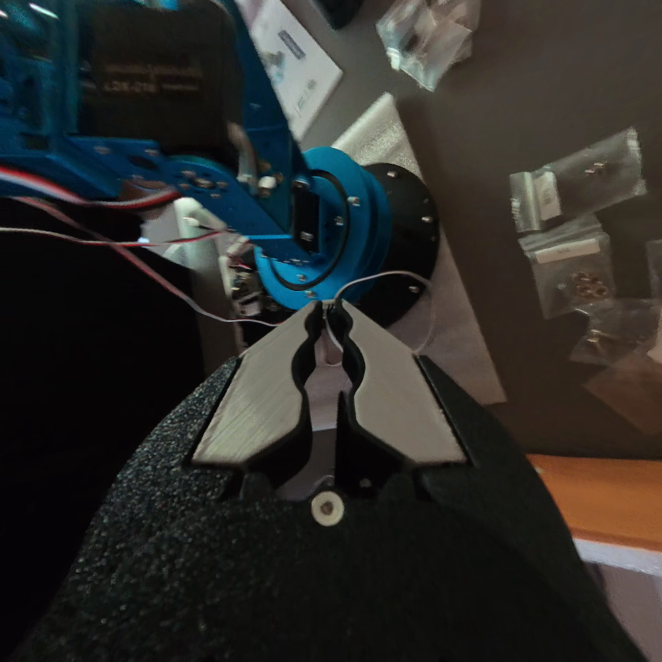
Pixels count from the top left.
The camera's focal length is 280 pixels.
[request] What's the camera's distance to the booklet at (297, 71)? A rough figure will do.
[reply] ~335 millimetres.
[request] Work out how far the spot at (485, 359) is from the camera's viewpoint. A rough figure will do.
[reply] ~204 millimetres.
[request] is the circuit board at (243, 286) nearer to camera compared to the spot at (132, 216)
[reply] Yes.
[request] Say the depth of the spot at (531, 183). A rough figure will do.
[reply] ~188 millimetres.
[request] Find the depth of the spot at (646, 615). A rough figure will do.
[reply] ~150 millimetres.
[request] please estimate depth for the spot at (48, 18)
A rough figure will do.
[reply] ~78 millimetres.
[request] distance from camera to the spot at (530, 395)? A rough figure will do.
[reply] ~189 millimetres.
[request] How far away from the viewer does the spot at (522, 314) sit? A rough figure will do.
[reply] ~192 millimetres.
